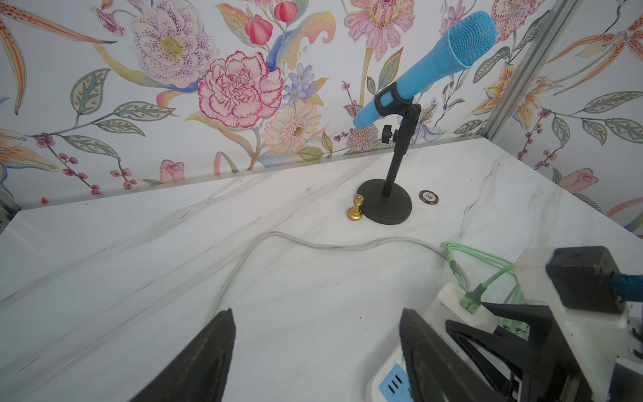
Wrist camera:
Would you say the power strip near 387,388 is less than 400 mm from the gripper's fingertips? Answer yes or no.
yes
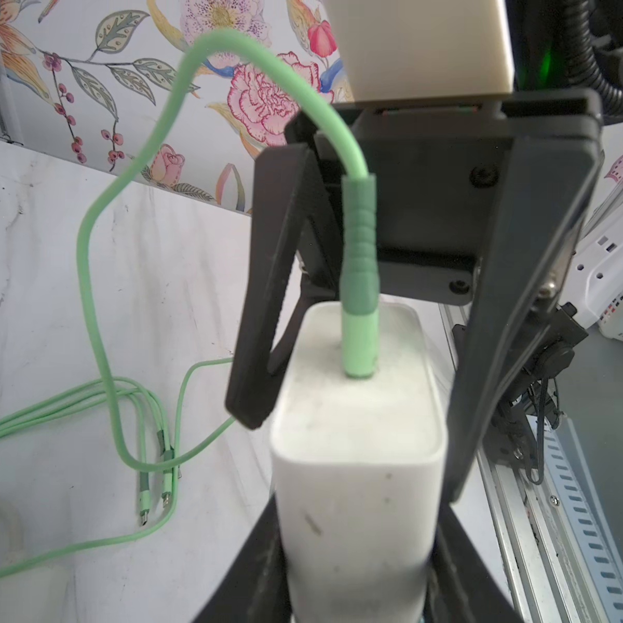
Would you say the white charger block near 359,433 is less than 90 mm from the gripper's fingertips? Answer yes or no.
yes
